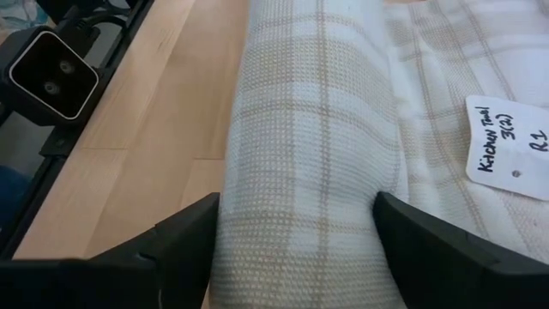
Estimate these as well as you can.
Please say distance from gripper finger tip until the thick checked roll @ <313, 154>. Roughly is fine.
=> 1 inch
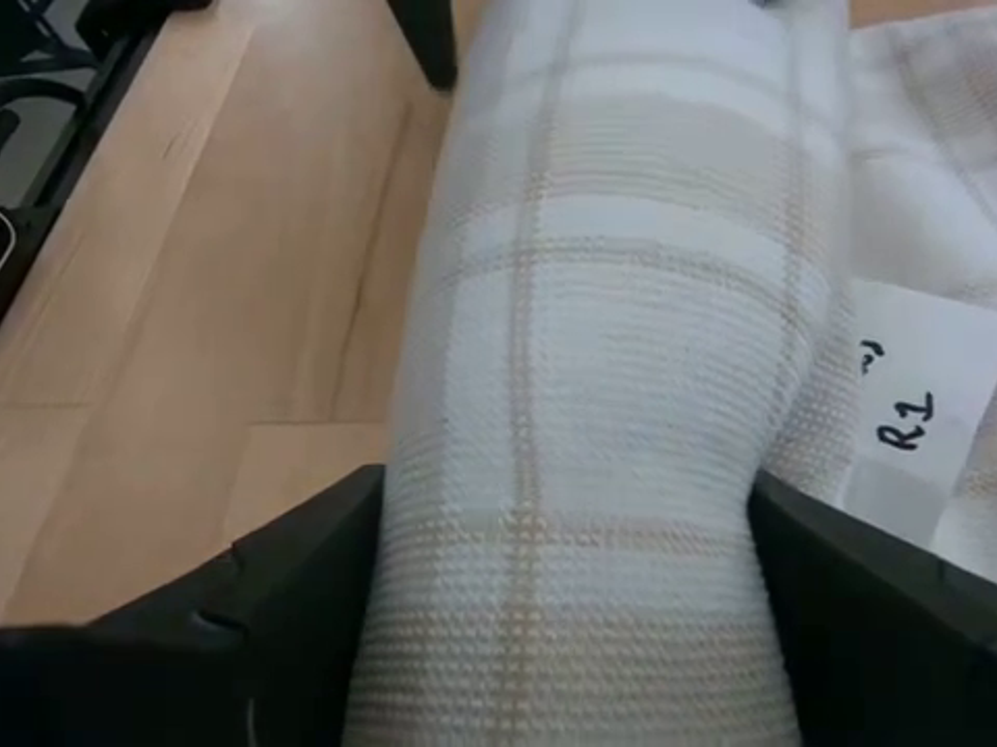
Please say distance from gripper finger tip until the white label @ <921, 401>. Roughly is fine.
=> 3 inches
